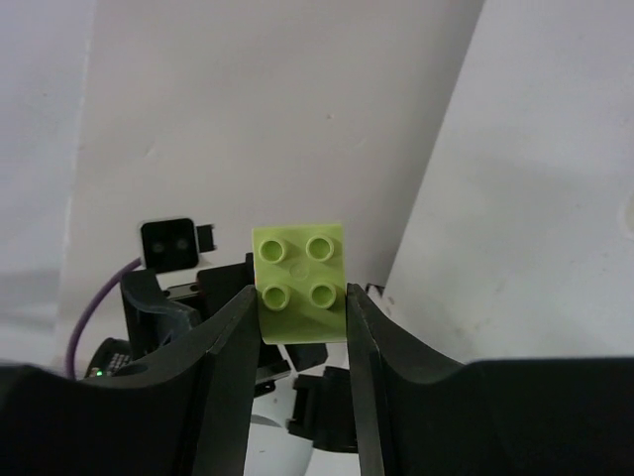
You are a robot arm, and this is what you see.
how far away is pixel (420, 426) from the camera in this shot
A rough figure will do. Tell me briefly.
The camera sees pixel (420, 426) at a depth of 5 centimetres.

What is the Euclidean distance between pixel (249, 409) and pixel (533, 461)? A rough figure will do. Tell me briefly.
Between pixel (249, 409) and pixel (533, 461), the distance is 10 centimetres.

What is the depth value of pixel (533, 461)? A rough figure will do. Answer in a sentence.
In this image, the depth of pixel (533, 461) is roughly 3 centimetres.

What's the straight distance from pixel (231, 281) over to pixel (420, 426)? A rough figure will do. Answer in a sentence.
Taking depth into account, pixel (231, 281) and pixel (420, 426) are 26 centimetres apart.

Pixel (371, 432) vs pixel (218, 63): is the first one nearer the camera? Answer yes or no.
yes

Which lies at the greater depth: pixel (231, 281) or pixel (249, 409)? Answer in a sentence.
Of pixel (231, 281) and pixel (249, 409), the camera is farther from pixel (231, 281).

In this picture, how far from the camera is pixel (165, 222)? A rough figure will do. Answer in a sentence.
From the look of it, pixel (165, 222) is 31 centimetres from the camera.

